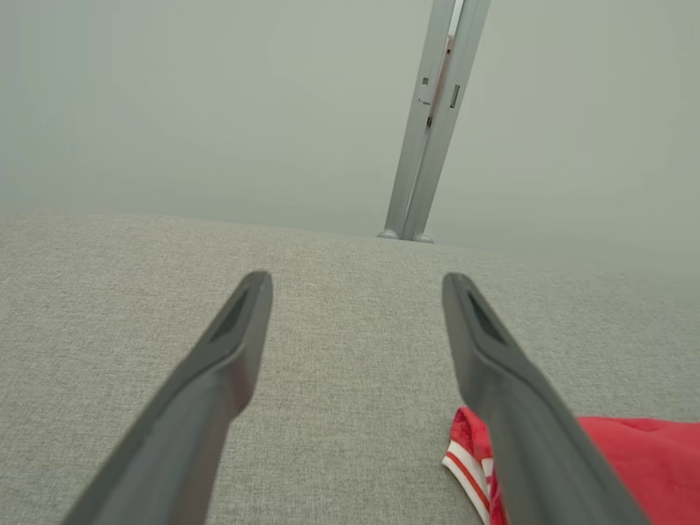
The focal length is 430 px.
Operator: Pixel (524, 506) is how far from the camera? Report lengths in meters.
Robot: approximately 0.064 meters
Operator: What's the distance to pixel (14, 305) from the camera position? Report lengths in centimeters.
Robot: approximately 28.0 centimeters
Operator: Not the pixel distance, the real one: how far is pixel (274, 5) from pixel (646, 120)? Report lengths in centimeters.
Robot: approximately 62.9 centimeters
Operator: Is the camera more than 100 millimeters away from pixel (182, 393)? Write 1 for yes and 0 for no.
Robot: 0
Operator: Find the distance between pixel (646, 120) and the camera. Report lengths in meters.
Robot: approximately 0.712 meters
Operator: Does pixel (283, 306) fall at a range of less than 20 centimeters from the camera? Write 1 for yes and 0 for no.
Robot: 0
